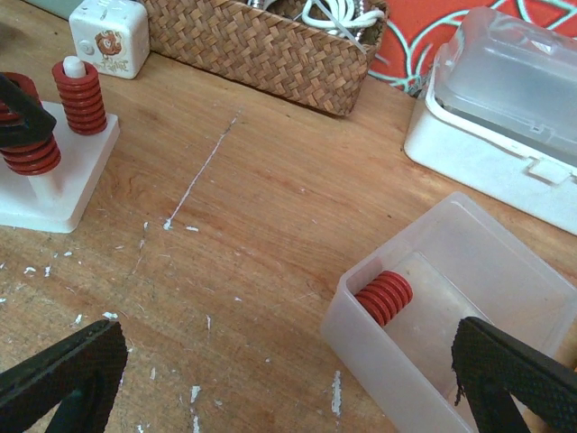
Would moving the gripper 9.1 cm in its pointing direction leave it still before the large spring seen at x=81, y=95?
Yes.
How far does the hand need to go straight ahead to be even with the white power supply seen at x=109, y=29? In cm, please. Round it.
That'd be 29 cm.
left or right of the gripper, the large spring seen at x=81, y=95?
Left, I think.
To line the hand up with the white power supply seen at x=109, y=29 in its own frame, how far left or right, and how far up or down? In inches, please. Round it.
You'd move 7 in to the left and 3 in up.
